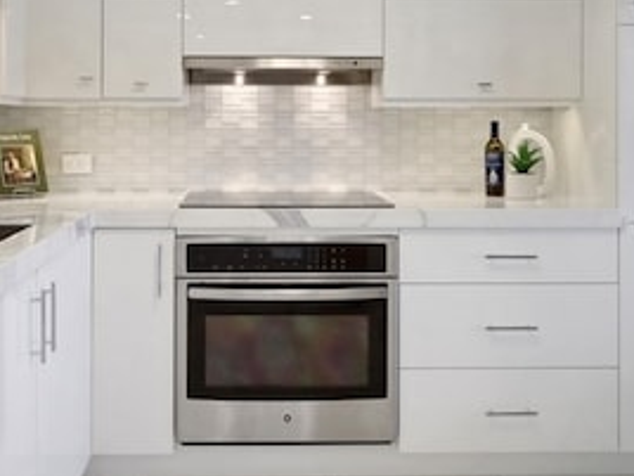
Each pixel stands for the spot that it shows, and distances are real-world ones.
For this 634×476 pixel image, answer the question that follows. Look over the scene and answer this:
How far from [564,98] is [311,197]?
1050 millimetres

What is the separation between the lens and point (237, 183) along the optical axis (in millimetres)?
3195

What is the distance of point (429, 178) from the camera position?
10.8ft

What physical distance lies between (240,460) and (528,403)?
102cm

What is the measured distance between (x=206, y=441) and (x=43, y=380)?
0.85 m

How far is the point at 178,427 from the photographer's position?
2664 millimetres

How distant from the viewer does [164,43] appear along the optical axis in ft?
9.12

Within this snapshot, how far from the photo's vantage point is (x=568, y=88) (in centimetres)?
294

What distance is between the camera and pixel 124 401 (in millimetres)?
2629

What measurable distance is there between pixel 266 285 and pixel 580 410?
1182 mm

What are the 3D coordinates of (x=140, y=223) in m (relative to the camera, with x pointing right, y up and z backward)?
(-0.61, 0.05, -2.55)

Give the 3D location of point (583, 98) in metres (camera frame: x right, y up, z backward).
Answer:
(1.03, 0.55, -2.95)

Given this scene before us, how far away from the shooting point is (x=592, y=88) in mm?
2871

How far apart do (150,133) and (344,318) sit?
1178 millimetres

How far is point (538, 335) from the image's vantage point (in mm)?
2740

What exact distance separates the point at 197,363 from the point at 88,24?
132 centimetres

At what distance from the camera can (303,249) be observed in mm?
2631

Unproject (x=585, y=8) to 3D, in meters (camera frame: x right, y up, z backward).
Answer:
(1.03, 0.89, -2.90)
